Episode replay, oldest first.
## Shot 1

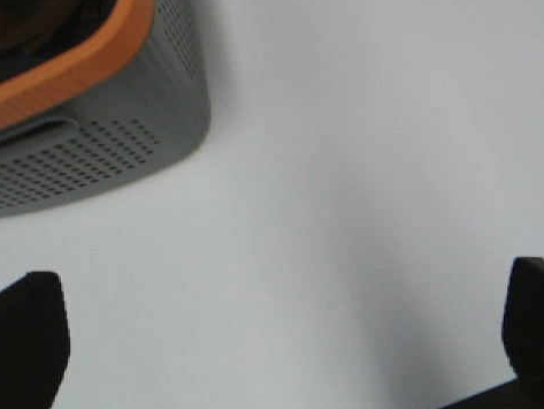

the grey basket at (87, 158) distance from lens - 41.0 centimeters
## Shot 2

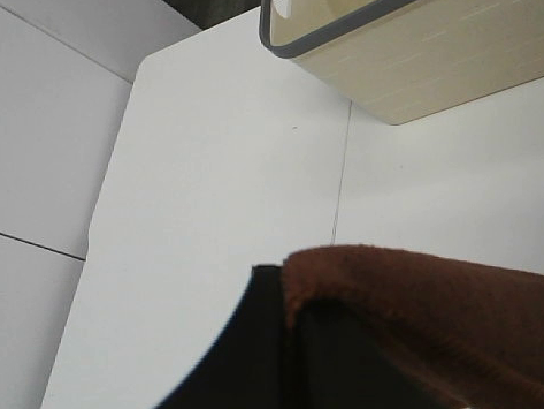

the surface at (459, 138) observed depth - 63.7 centimeters
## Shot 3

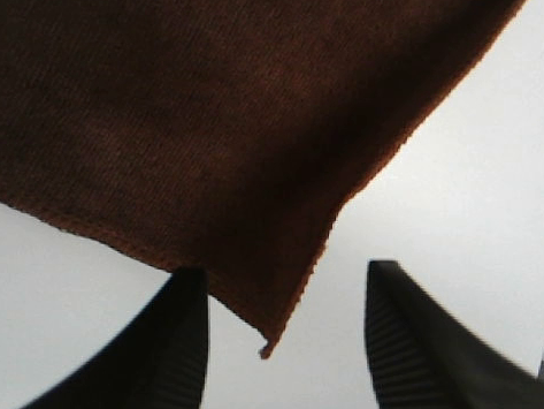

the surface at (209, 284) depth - 17.2 centimeters
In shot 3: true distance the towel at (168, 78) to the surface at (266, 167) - 3.9 centimeters
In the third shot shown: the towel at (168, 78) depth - 14.5 centimeters
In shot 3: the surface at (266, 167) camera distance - 16.5 centimeters
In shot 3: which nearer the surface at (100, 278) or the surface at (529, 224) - The surface at (100, 278)
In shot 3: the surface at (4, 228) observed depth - 15.4 centimeters
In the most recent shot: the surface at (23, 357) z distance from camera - 17.5 centimeters
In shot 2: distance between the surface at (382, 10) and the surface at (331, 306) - 46.0 centimeters
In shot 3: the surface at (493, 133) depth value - 18.3 centimeters
